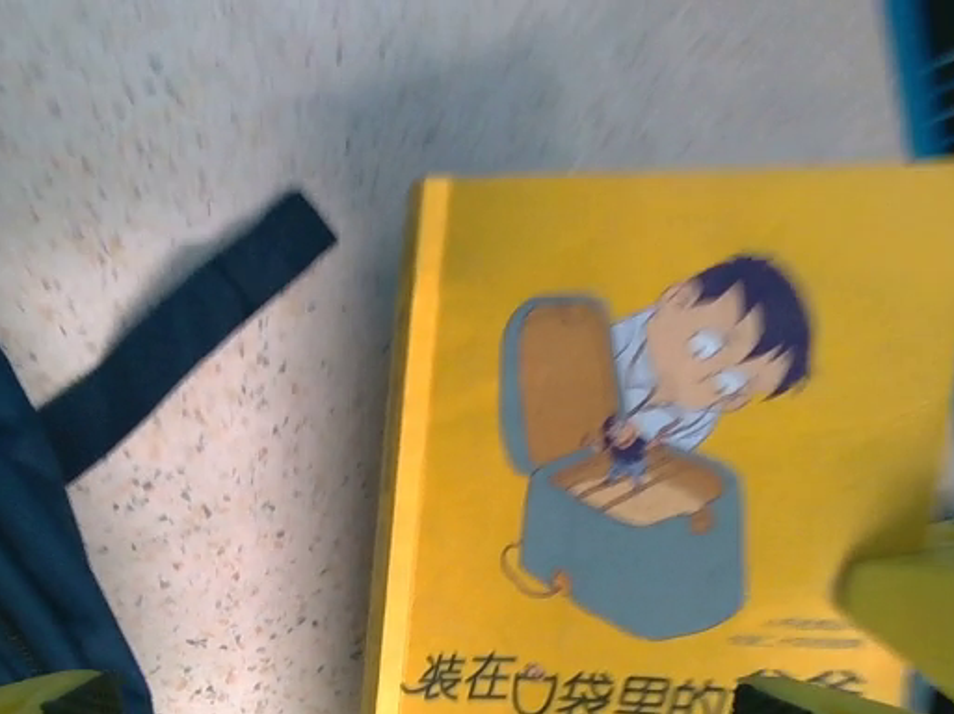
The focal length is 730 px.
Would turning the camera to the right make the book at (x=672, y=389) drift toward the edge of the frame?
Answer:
No.
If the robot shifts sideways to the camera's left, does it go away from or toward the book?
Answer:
Away from.
